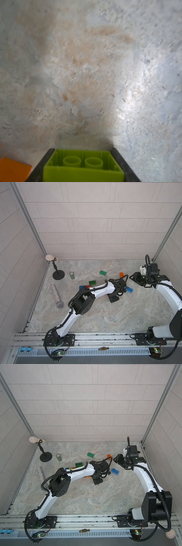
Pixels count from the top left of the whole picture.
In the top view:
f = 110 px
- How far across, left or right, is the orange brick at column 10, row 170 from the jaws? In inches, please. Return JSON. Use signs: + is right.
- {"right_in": -2.6}
